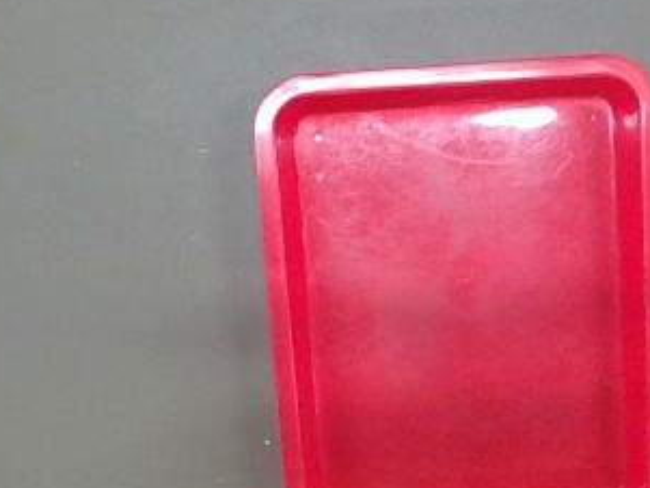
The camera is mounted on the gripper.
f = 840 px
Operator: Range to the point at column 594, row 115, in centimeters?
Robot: Approximately 55.7 cm.
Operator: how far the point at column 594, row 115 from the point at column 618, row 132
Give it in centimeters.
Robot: approx 2.0 cm
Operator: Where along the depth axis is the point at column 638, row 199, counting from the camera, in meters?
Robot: Approximately 0.540 m.
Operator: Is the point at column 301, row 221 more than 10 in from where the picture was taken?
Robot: Yes.
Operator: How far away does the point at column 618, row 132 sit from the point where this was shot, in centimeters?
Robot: It's roughly 55.2 cm from the lens.
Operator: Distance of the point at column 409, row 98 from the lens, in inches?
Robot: The point at column 409, row 98 sits about 22.0 in away.
